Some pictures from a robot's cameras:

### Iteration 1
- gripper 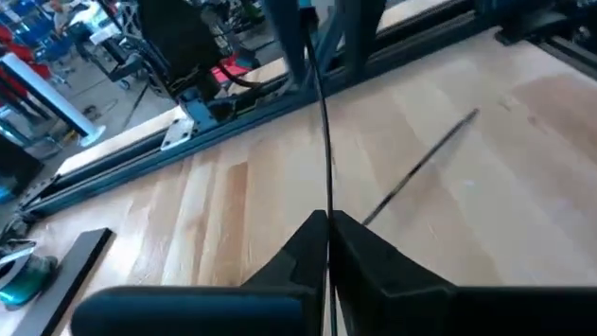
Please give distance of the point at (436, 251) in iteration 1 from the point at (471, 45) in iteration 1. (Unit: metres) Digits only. 0.249

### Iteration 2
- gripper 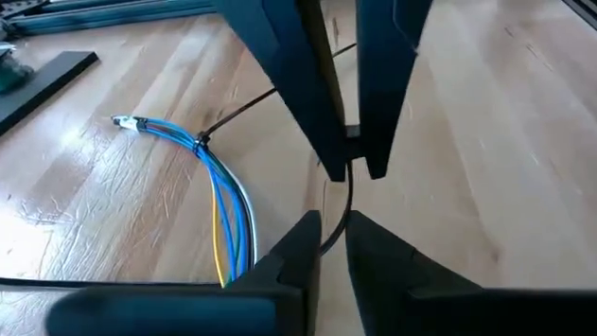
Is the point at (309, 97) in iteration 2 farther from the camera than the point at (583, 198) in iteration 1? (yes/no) no
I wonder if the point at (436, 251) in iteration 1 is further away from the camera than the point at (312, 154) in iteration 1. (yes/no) no

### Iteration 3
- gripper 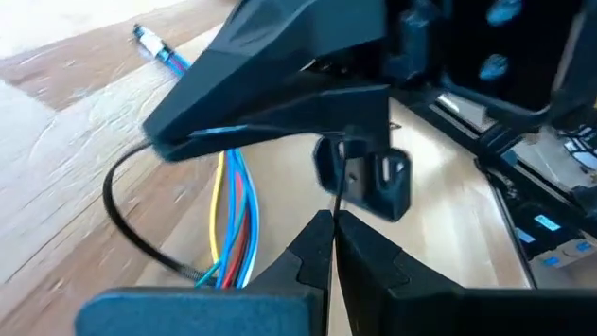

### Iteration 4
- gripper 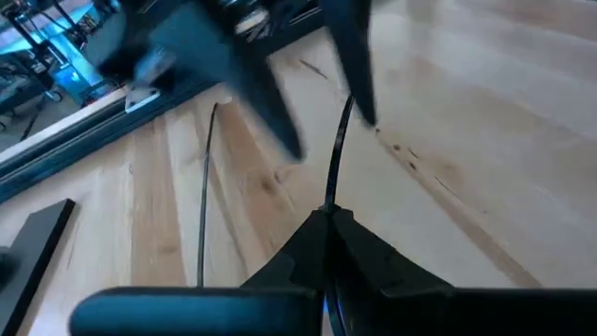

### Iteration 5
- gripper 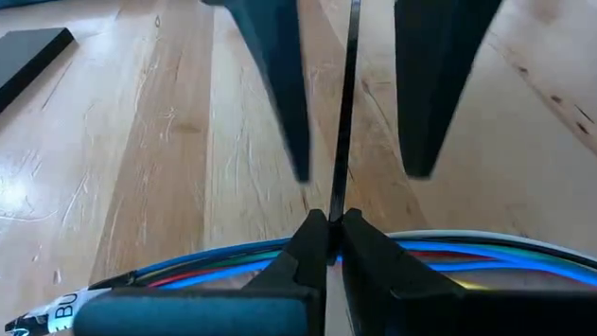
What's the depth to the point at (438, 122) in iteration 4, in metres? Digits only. 0.232
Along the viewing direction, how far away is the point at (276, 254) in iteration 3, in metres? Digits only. 0.186
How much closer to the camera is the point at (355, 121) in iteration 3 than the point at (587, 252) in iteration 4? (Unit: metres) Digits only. 0.028
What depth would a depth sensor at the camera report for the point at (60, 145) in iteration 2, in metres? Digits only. 0.269
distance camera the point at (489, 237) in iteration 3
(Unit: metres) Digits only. 0.326
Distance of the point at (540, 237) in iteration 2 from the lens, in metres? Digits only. 0.155
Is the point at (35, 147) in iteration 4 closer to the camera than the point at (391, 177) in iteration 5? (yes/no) no
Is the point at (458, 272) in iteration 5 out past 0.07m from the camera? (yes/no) yes
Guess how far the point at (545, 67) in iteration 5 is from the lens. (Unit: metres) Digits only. 0.156
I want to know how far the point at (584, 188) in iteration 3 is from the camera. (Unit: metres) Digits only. 0.539
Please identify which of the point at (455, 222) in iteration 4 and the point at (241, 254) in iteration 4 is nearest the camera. point at (455, 222) in iteration 4
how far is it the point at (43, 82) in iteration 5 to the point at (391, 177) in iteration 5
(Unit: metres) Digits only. 0.210
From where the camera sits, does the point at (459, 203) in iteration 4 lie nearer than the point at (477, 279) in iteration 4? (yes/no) no
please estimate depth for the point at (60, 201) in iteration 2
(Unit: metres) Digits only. 0.223
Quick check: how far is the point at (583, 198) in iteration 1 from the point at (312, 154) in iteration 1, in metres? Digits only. 0.212
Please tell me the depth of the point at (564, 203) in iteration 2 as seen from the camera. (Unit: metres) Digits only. 0.164
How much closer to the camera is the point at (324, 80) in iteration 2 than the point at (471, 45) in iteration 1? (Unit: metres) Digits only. 0.262
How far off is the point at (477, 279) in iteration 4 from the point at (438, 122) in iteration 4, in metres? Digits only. 0.121
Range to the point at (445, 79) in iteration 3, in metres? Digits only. 0.124
